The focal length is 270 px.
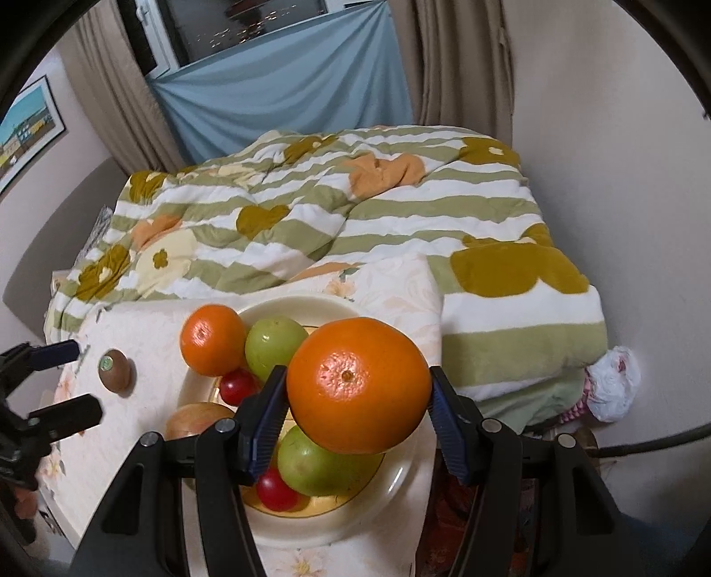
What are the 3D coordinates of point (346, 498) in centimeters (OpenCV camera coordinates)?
(-0.6, 13.2, 15.1)

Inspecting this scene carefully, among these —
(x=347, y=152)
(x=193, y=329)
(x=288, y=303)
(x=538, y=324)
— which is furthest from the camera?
(x=347, y=152)

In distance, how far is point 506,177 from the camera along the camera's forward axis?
0.583 meters

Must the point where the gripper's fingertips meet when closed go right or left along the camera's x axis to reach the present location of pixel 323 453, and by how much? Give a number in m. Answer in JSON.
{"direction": "left", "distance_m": 0.019}

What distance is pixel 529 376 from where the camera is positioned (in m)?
0.311

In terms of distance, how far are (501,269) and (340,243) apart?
348 millimetres

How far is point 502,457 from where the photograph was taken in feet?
0.190

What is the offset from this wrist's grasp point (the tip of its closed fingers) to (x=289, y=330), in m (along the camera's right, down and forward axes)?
(-0.047, -0.018, 0.057)

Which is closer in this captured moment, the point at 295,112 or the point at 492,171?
the point at 492,171

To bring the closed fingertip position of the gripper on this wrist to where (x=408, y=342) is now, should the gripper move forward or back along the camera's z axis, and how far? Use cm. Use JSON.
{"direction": "back", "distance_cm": 2.2}

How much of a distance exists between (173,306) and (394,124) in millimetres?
1304

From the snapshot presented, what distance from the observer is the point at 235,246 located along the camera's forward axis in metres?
0.653

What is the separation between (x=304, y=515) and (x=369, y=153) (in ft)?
2.771

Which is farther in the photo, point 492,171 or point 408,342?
point 492,171

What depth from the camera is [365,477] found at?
0.513ft

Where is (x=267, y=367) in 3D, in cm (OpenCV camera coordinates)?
(-6.3, 4.6, 18.4)

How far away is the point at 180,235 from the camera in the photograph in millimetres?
684

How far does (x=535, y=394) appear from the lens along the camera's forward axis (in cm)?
36.7

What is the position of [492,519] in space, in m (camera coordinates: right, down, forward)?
(0.030, 0.047, 0.040)

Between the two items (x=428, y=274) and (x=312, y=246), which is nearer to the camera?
(x=428, y=274)

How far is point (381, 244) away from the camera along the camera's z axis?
52.5cm

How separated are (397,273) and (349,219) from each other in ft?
1.410

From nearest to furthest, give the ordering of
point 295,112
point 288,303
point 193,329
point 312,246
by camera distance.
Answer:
point 193,329, point 288,303, point 312,246, point 295,112

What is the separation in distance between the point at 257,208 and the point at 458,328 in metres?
0.574

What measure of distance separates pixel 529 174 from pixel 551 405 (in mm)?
828

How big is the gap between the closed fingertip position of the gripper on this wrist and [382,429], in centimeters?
4.0

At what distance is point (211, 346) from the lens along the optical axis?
179 mm
